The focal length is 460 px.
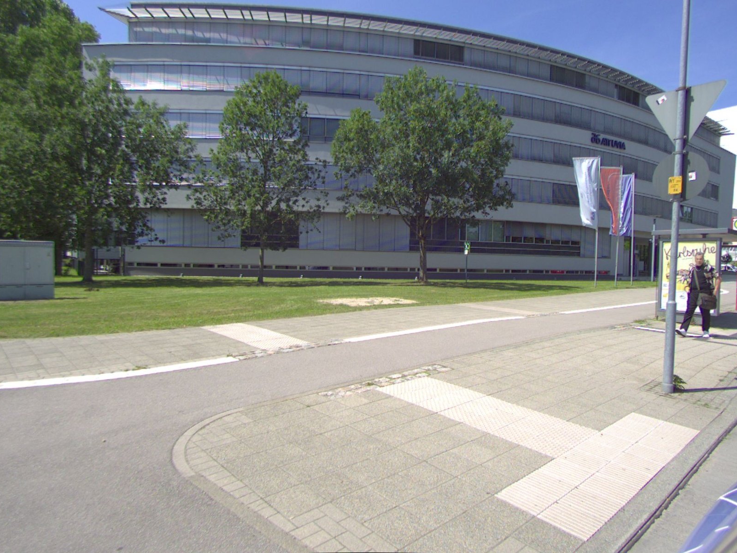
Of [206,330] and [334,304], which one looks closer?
[206,330]

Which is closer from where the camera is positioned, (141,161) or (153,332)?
(153,332)

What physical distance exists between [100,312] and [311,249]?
934 inches

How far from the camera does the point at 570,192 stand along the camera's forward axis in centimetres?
3895

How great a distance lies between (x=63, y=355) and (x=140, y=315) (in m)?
3.55

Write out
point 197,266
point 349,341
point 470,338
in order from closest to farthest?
point 349,341
point 470,338
point 197,266

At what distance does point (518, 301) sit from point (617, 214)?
16.6 metres

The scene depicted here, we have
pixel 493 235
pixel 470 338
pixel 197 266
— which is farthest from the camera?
pixel 493 235

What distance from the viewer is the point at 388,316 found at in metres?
10.8

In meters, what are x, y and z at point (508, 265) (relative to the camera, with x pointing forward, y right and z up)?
(37.38, 11.42, 0.91)

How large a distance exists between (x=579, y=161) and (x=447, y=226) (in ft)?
38.3

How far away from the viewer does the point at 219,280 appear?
2674 centimetres

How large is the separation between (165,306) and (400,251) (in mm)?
24644

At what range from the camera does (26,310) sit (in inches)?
410

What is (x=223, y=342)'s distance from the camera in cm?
737

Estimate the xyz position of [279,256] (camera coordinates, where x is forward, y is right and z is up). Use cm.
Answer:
(3345, -651, 137)

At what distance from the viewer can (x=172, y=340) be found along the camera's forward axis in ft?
24.6

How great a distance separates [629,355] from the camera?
7.22 meters

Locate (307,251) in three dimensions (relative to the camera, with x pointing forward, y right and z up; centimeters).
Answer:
(3363, -444, 175)

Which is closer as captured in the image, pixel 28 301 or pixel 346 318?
pixel 346 318

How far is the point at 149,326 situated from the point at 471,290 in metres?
13.9

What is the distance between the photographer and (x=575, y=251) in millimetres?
40367

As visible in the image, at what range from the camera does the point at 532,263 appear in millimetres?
38248
